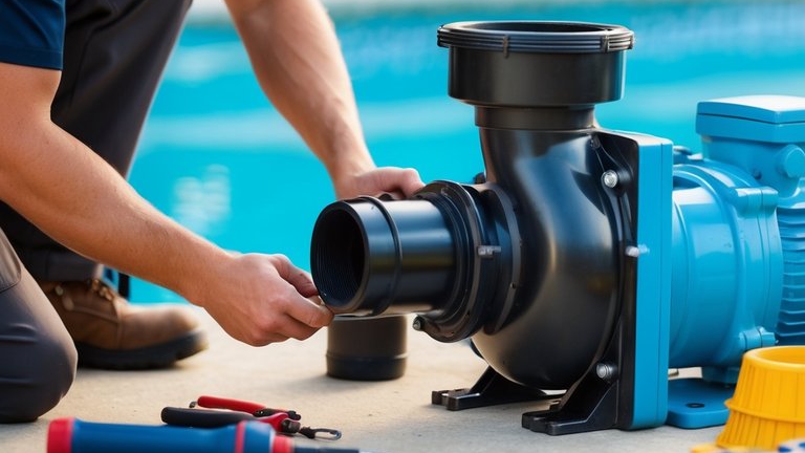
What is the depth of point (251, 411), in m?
2.227
